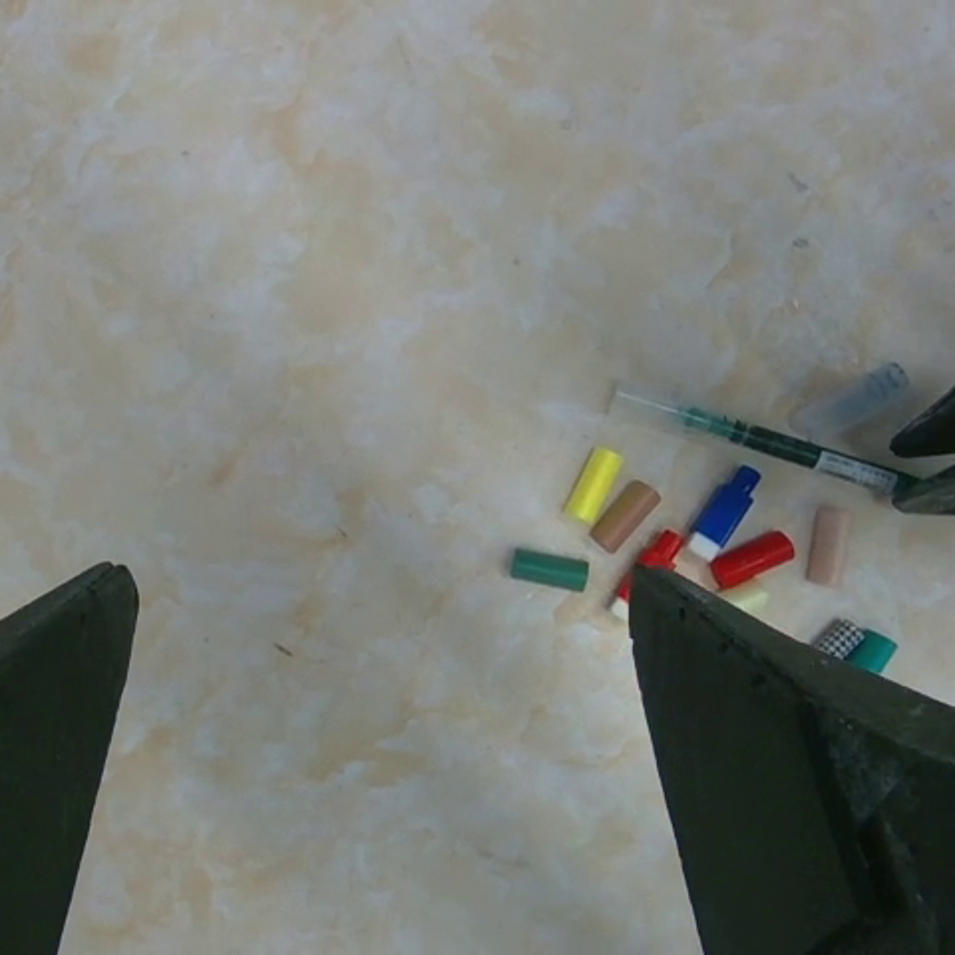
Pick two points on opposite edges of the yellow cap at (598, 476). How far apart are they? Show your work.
Real span ≈ 3.1 cm
Endpoints: (577, 520), (612, 450)
Apparent span = √((612 − 577)² + (520 − 450)²) = 78 px
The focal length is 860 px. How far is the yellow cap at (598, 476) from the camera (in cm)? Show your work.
Depth = focal length × real span ÷ apparent span = 860 × 3.1 ÷ 78 = 34.2 cm
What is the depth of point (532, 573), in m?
0.349
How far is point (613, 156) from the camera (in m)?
0.366
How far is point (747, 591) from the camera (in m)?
0.338
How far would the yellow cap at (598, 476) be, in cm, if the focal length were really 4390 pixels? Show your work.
Depth = focal length × real span ÷ apparent span = 4390 × 3.1 ÷ 78 = 174.5 cm
